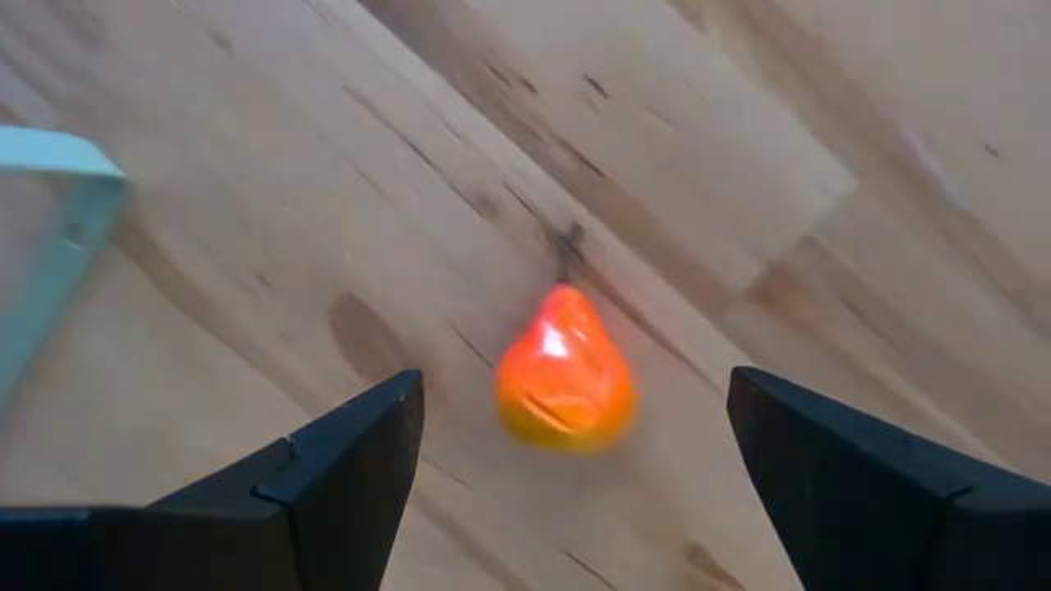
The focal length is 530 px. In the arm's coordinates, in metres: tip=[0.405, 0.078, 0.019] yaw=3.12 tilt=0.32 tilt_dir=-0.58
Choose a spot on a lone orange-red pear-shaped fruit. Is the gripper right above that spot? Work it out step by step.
Lone orange-red pear-shaped fruit: pixel (565, 370)
Where the gripper would land: (587, 385)
Error right in the picture ≈ -0.004 m
Error up in the picture ≈ 0.003 m
Picture right, in the arm's axes = (cos(yaw), sin(yaw)) = (cos(3.12), sin(3.12)) = (-1.000, 0.022)
Picture up, in the arm's axes = (-sin(yaw), cos(yaw)) = (-0.022, -1.000)
Move = error right × picture right + error up × picture up = -0.004 × (-1.000, 0.022) + 0.003 × (-0.022, -1.000) = (0.004, -0.003) m
Target = tip + move = (0.405, 0.078) + (0.004, -0.003) = (0.409, 0.075) m
Length of the move = √(0.004² + (-0.003)²) = 0.005 m
Lined up (within 0.02 m)? 0.005 < 0.02, so yes
